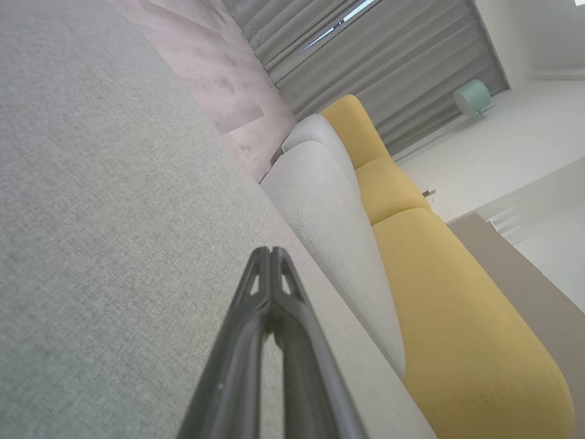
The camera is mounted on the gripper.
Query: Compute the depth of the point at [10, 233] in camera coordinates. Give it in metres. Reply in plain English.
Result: The point at [10, 233] is at a depth of 0.116 metres.
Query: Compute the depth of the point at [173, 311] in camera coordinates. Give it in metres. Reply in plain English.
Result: The point at [173, 311] is at a depth of 0.168 metres.
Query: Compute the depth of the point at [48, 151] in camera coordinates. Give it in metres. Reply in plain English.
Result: The point at [48, 151] is at a depth of 0.150 metres.
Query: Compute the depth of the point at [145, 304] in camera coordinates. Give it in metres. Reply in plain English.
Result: The point at [145, 304] is at a depth of 0.155 metres.
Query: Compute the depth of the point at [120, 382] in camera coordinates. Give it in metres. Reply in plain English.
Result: The point at [120, 382] is at a depth of 0.125 metres.
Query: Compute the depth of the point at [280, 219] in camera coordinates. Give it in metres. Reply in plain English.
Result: The point at [280, 219] is at a depth of 0.433 metres.
